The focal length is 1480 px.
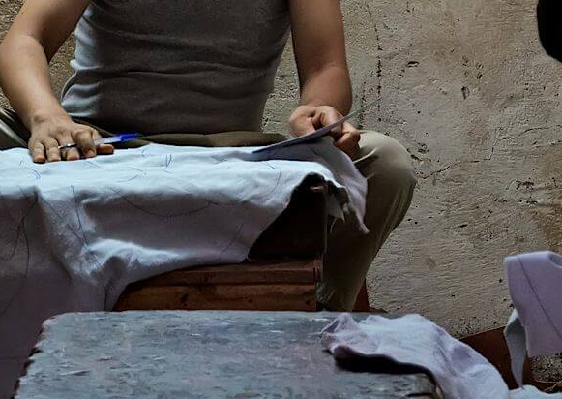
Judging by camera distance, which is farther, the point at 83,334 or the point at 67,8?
the point at 67,8

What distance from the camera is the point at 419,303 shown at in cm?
399

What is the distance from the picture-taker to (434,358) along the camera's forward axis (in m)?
1.82

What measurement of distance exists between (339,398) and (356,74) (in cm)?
228

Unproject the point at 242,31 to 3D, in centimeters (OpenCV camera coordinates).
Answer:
(-9, -38, 330)

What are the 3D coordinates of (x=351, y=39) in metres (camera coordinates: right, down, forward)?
(0.19, -0.42, 3.89)

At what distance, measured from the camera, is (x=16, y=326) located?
265cm

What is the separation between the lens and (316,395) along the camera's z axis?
1.71m

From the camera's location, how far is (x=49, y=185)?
262cm

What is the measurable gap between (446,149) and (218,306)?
148 centimetres

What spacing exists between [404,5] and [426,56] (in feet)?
0.49

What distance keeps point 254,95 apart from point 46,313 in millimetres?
918

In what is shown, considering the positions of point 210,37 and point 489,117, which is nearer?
point 210,37

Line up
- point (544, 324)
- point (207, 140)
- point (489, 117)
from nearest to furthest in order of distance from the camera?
point (544, 324), point (207, 140), point (489, 117)

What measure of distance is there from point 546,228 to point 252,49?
3.56 feet

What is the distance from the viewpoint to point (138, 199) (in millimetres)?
2608

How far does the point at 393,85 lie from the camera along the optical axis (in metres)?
3.91

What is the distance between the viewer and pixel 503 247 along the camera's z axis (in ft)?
13.0

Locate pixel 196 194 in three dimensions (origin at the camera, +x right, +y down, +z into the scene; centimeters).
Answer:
(-15, -1, 261)

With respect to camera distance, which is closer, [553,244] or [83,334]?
[83,334]

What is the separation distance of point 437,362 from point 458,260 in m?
2.18

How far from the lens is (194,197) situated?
261cm

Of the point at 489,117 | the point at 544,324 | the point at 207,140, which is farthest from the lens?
the point at 489,117
